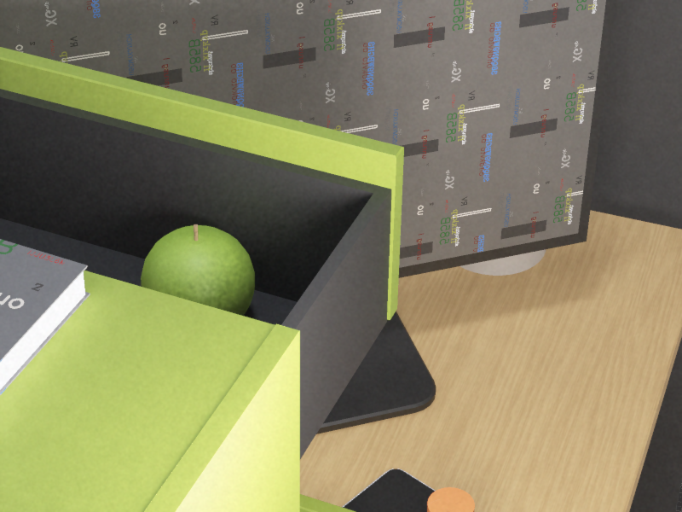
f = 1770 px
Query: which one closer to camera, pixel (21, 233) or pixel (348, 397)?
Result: pixel (21, 233)
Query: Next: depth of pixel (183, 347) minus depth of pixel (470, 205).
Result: -0.57 m
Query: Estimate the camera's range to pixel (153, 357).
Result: 0.84 m
